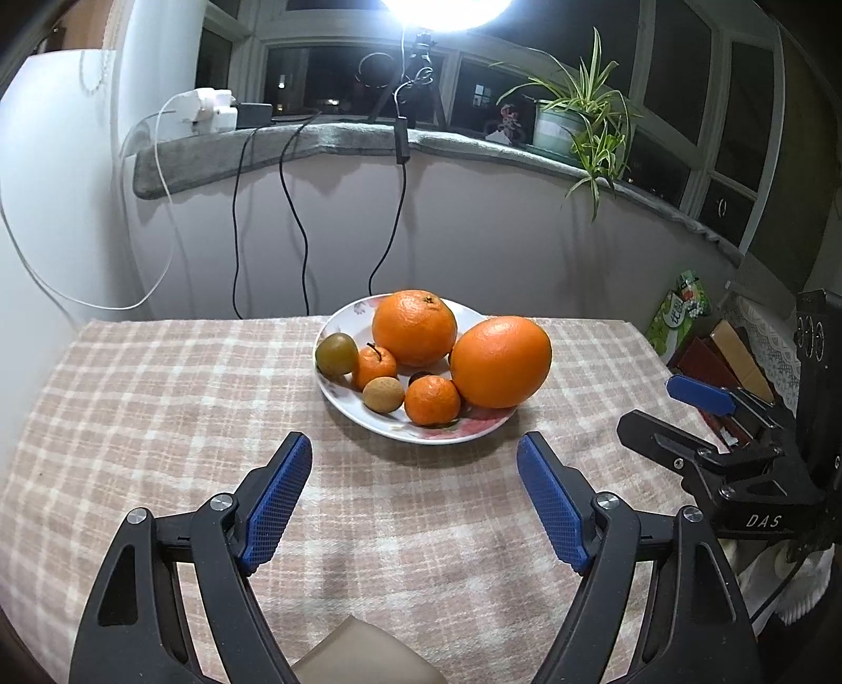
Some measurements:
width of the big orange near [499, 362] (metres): 0.07
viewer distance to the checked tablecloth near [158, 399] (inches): 9
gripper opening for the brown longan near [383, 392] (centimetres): 3
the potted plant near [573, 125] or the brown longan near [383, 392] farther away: potted plant
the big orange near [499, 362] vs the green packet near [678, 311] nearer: big orange
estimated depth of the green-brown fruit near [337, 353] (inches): 9
